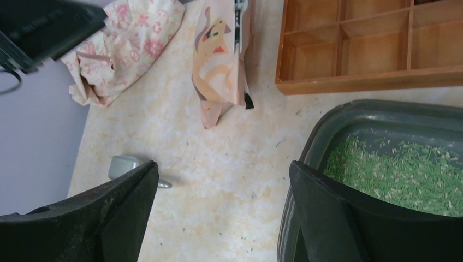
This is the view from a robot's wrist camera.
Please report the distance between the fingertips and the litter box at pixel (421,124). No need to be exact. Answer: 19 cm.
